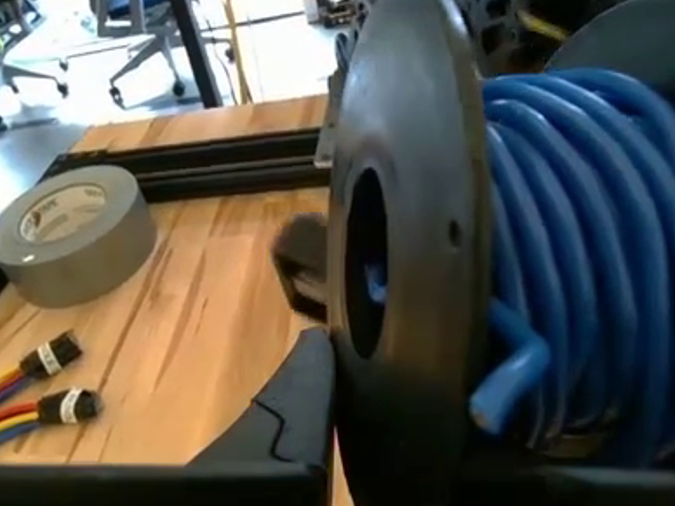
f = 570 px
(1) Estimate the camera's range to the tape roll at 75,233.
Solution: 18 inches
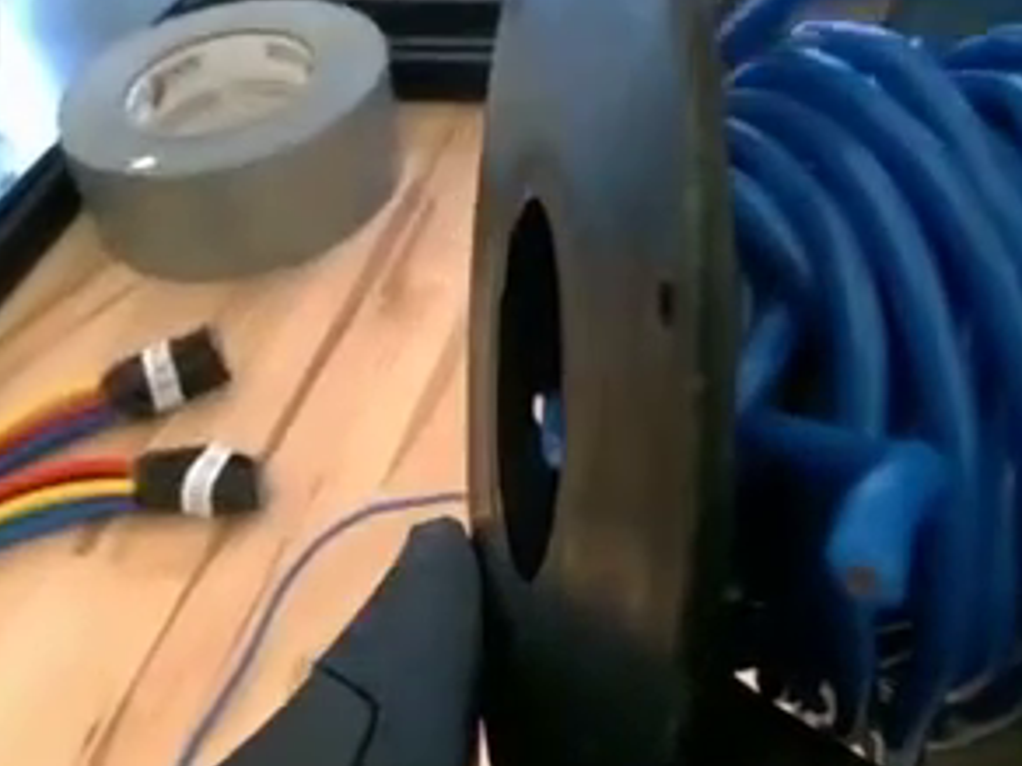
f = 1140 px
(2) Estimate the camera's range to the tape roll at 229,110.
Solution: 18 inches
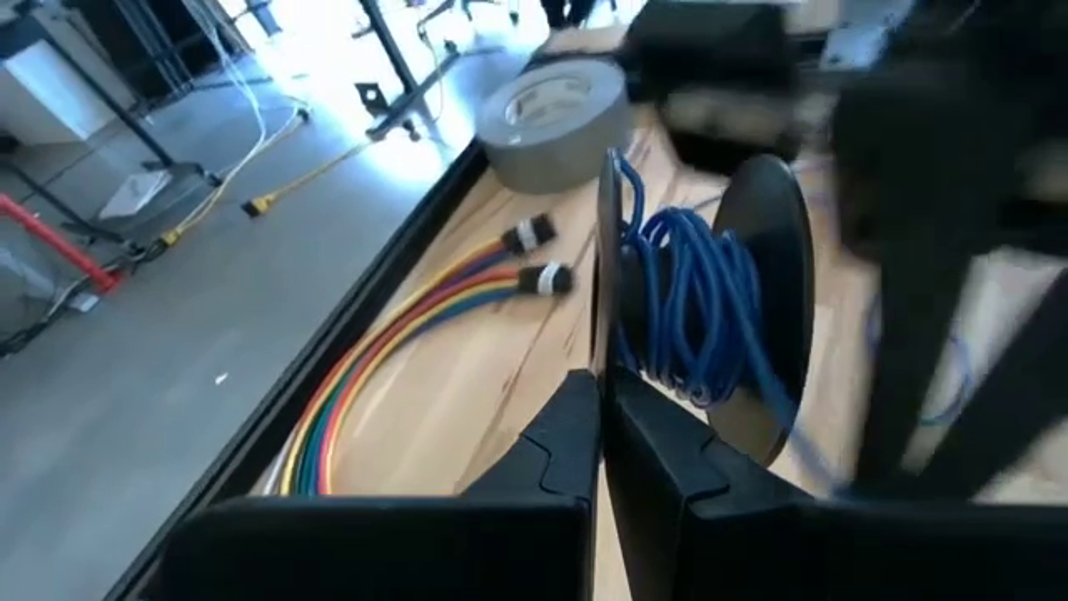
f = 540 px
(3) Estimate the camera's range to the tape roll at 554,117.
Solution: 18 inches
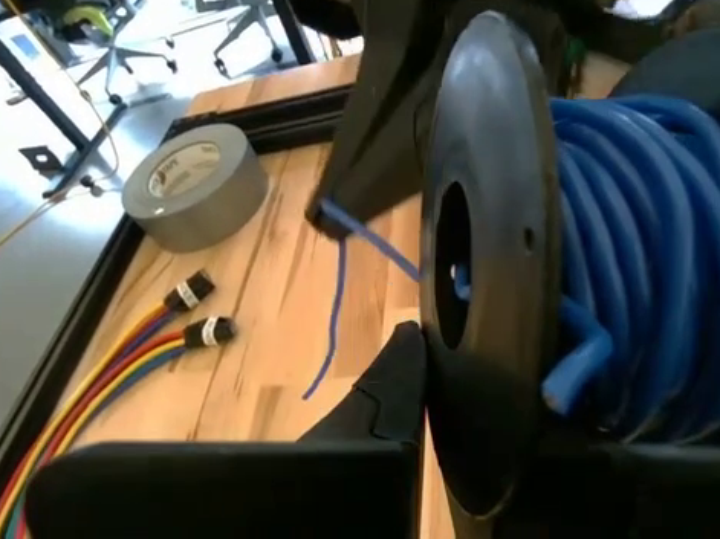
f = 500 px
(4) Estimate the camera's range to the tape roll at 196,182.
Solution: 19 inches
